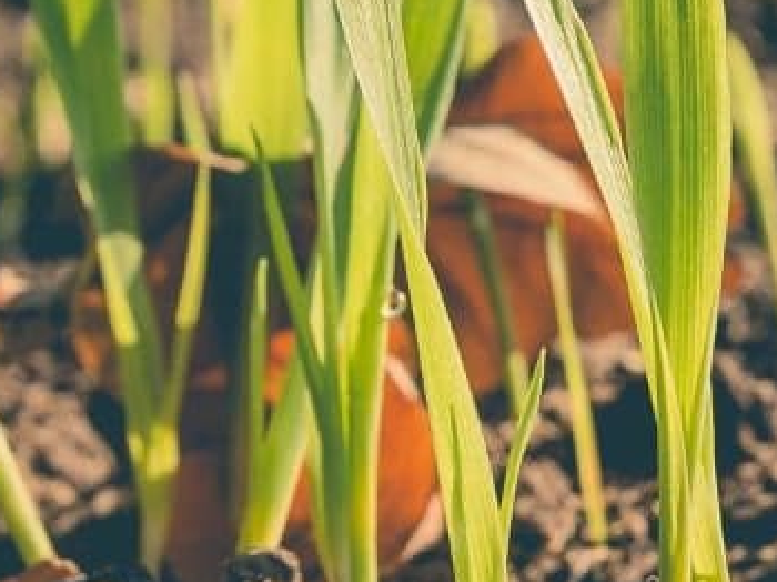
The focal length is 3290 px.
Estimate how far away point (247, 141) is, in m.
0.35
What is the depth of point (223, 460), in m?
0.35
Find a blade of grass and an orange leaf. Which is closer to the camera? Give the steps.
Blade of grass: at (400, 156), depth ≈ 28.2 cm
Orange leaf: at (513, 203), depth ≈ 36.8 cm
Compare the depths: 28.2 < 36.8
Answer: blade of grass
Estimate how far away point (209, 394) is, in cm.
35.5
